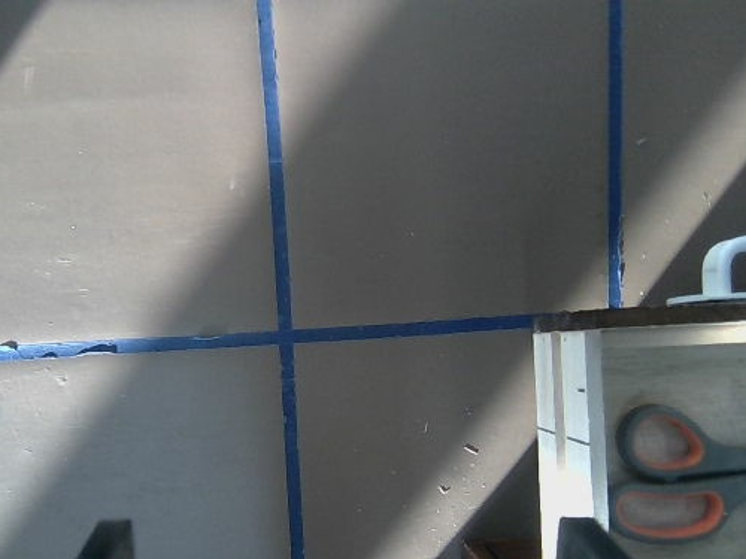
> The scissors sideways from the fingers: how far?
right 8.4 inches
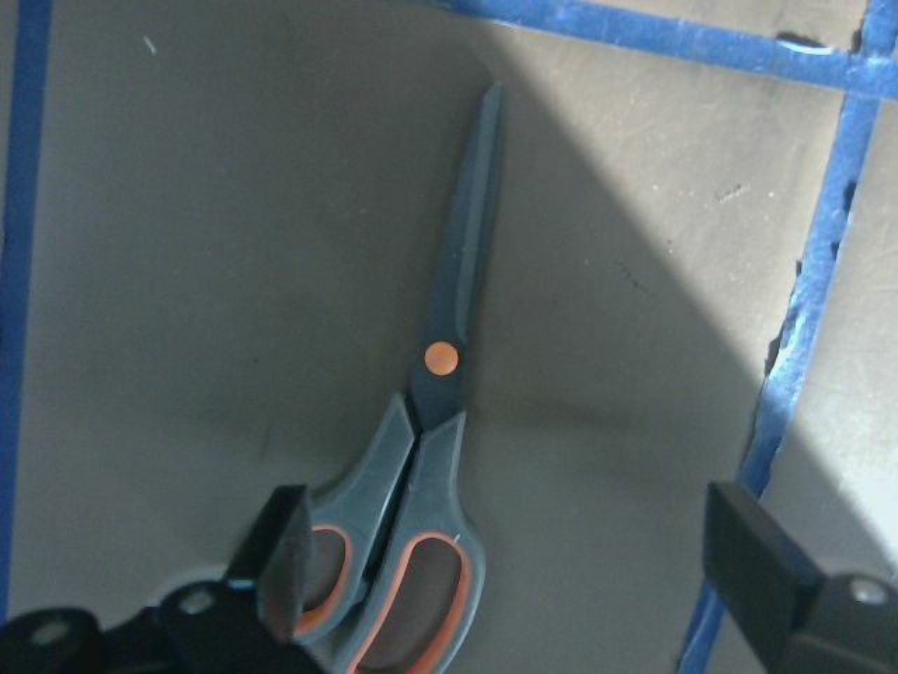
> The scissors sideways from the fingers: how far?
left 1.2 inches
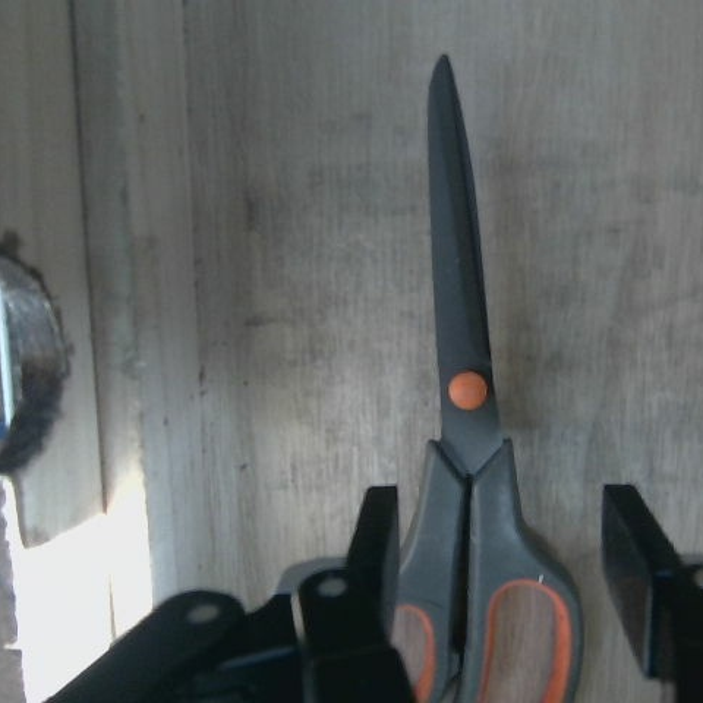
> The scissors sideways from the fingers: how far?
left 0.3 inches
